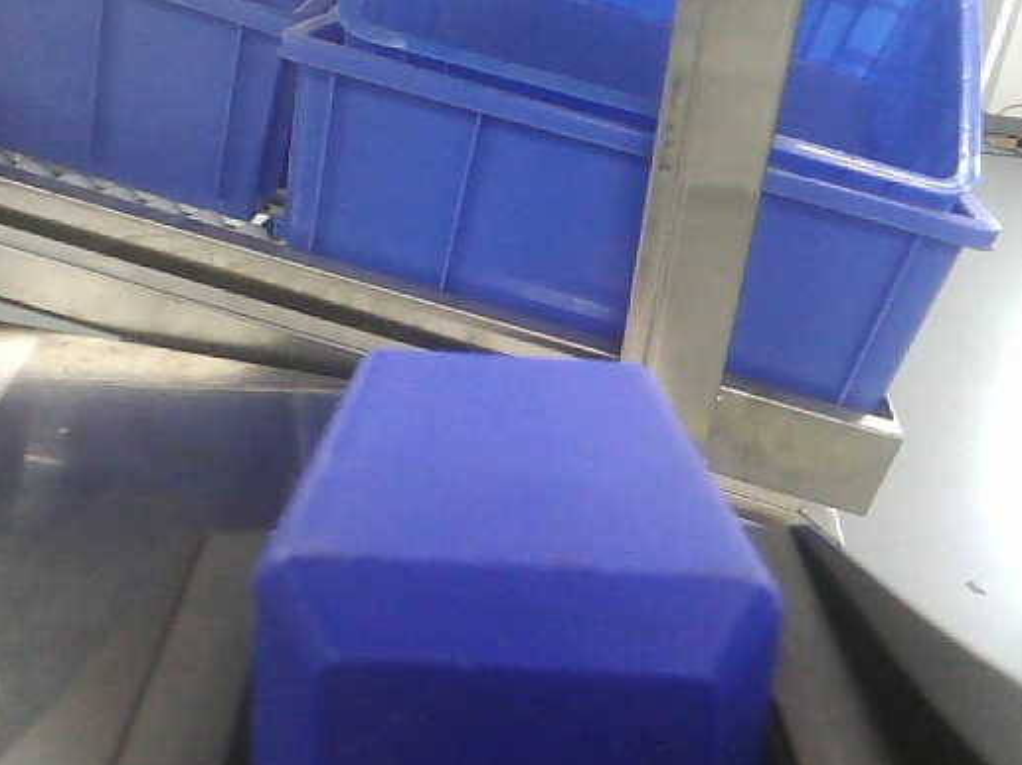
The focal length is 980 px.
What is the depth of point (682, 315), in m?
0.592
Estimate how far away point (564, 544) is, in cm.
7.8
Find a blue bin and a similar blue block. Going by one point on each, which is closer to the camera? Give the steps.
Blue bin: pixel (78, 26), depth ≈ 70.6 cm
Similar blue block: pixel (518, 599), depth ≈ 7.4 cm
Comparison: 7.4 < 70.6
Closer to the camera: similar blue block
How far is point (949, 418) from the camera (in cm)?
221.6
